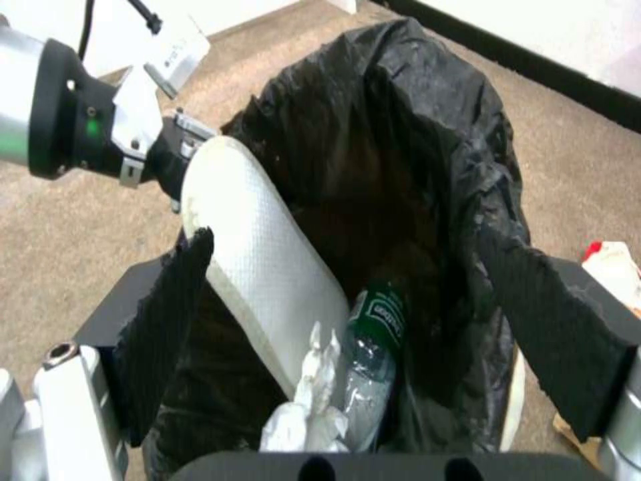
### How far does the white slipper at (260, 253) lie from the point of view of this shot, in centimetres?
I'd estimate 21.8 cm.

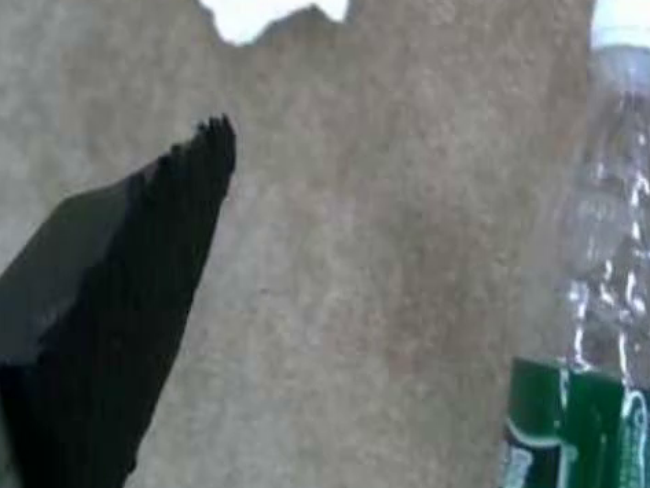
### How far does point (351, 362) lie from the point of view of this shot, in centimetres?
I'd estimate 25.6 cm.

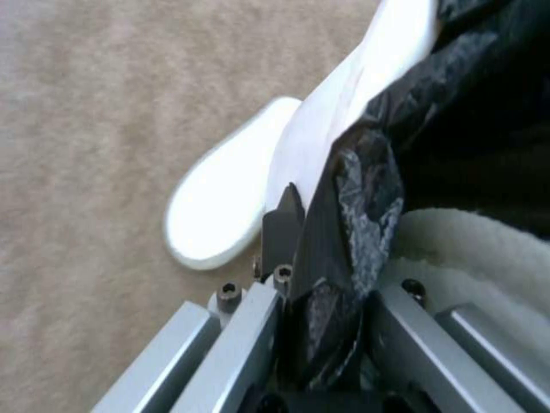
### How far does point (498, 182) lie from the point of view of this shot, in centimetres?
I'd estimate 11.4 cm.

